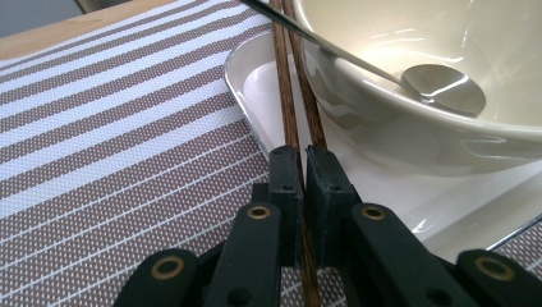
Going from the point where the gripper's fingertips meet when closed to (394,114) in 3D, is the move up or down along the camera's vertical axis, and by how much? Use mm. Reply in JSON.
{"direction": "up", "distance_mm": 19}

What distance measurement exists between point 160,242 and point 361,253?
9.4 centimetres

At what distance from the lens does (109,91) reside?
6.78 inches

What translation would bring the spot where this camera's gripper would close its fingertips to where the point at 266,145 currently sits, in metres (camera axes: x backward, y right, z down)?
(-0.029, -0.012, -0.012)

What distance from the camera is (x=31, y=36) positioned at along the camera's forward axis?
240mm

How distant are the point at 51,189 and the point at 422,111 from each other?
0.167 meters

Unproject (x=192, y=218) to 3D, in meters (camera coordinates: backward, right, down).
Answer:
(-0.128, -0.037, 0.030)

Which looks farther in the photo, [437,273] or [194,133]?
[194,133]

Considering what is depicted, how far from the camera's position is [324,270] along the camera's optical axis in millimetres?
104

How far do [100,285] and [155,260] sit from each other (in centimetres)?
8.0

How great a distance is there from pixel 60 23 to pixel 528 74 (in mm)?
340

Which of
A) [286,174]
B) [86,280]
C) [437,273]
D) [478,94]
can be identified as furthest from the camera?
[478,94]

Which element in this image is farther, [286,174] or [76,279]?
[76,279]

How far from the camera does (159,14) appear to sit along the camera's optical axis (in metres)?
0.217

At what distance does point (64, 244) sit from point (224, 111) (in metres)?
0.099

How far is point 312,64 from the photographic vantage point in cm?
9.5

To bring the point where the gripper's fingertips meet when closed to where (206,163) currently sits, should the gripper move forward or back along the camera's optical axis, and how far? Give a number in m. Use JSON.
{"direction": "forward", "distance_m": 0.029}

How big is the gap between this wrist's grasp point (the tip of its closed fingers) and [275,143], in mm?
34

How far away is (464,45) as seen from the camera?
146 mm

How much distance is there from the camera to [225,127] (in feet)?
0.505

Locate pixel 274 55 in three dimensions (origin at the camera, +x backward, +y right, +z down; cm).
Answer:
(-17.6, 0.2, -6.2)

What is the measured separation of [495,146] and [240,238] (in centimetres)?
7.3

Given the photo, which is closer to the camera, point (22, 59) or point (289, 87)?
point (289, 87)

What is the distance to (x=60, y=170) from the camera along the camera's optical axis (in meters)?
0.144

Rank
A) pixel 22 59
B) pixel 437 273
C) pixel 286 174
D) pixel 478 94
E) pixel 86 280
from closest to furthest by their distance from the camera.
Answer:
pixel 437 273
pixel 286 174
pixel 86 280
pixel 478 94
pixel 22 59

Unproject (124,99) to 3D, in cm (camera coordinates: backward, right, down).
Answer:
(-16.8, -8.9, -3.3)

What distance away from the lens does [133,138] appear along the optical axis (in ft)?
0.501
